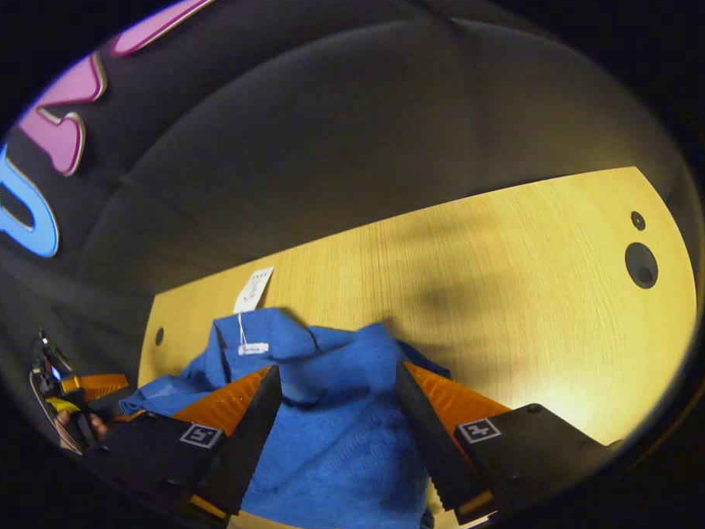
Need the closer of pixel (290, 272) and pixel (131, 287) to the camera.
pixel (290, 272)
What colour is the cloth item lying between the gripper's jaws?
Blue
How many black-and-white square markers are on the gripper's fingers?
There are two square markers on the gripper's fingers.
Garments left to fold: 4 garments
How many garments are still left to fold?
There are 4 garments left to fold.
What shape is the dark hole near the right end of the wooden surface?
The dark hole is round.
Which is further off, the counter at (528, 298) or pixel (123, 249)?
pixel (123, 249)
